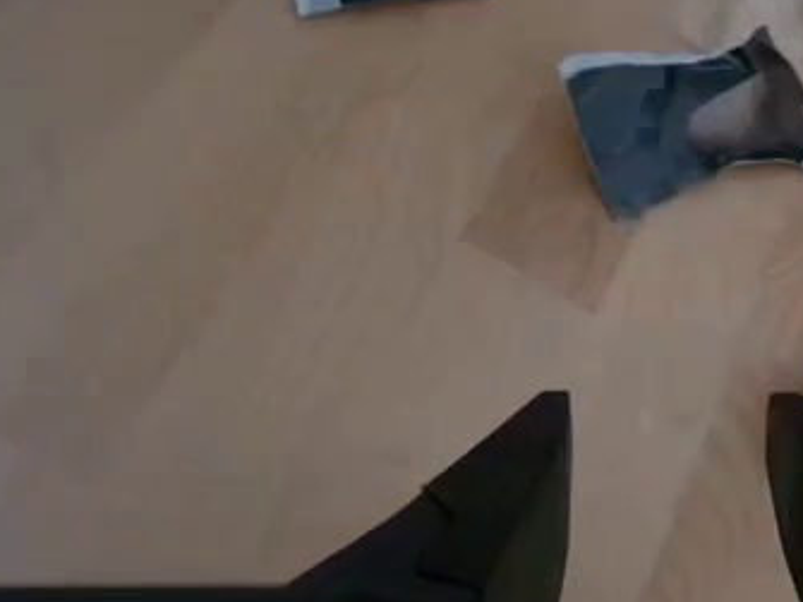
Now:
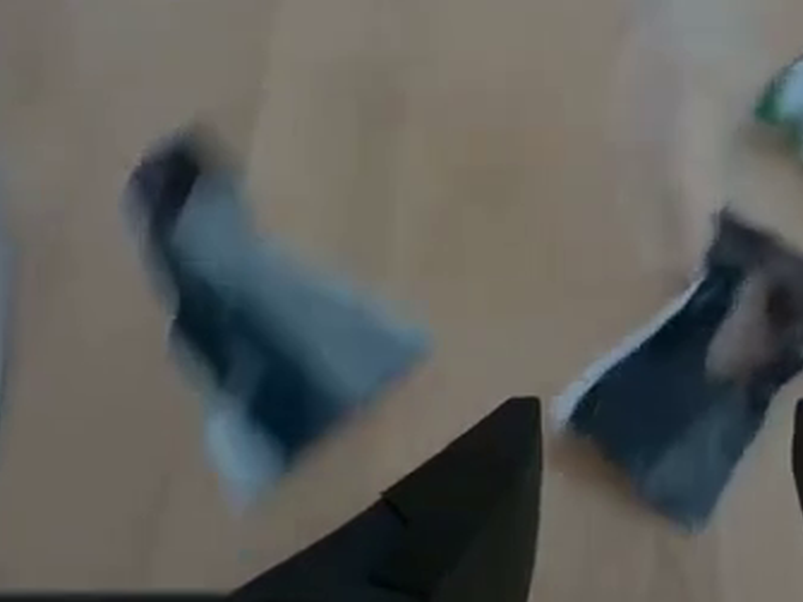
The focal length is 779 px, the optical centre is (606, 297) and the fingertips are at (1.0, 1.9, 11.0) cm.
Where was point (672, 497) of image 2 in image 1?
[610, 190]
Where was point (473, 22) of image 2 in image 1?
out of view
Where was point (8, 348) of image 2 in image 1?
out of view
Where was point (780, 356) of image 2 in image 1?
[748, 145]
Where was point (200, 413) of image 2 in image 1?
out of view
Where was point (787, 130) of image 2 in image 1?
out of view
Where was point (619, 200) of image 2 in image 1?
out of view
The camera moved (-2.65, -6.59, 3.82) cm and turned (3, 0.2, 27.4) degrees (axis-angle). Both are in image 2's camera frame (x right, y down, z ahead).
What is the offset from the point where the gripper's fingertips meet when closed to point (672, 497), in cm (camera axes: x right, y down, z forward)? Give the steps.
In image 1: (610, 190)
Lens distortion: small
Without the rotation = (610, 190) rotated by (-3, -0.2, -27.4) degrees = (567, 240)
Parallax in y = 240 - 497 = -257 px
Pixels from centre = 240 - 297 = -57 px
Depth = (focal length * move down - pixels from centre * move ahead) / parallax = (779 * (-6.59) - (-57) * 3.82) / (-257) = (-5133.61 - (-217.74)) / (-257) = -4915.87 / (-257) = 19.1 cm
Right of the camera = (x - centre x) * depth / focal length = (672 - 606) * 19.1 / 779 = 1.6 cm
Down from the camera = (y - centre y) * depth / focal length = (497 - 297) * 19.1 / 779 = 4.9 cm
From the fingertips = (right, down, depth) - fingertips = (1.6, 4.9, 19.1) - (1.0, 1.9, 11.0) = (0.6, 3.0, 8.1) cm
Would closing now pinch that exact spot? no
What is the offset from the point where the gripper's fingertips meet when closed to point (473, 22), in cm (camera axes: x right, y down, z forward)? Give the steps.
In image 1: out of view, so can't triangulate
Estimated depth: about 25.3 cm
Right of the camera = (x - centre x) * depth / focal length = (473 - 606) * 25.3 / 779 = -4.3 cm
Down from the camera = (y - centre y) * depth / focal length = (22 - 297) * 25.3 / 779 = -8.9 cm
From the fingertips = (right, down, depth) - fingertips = (-4.3, -8.9, 25.3) - (1.0, 1.9, 11.0) = (-5.3, -10.8, 14.3) cm
Would closing now pinch that exact spot? no
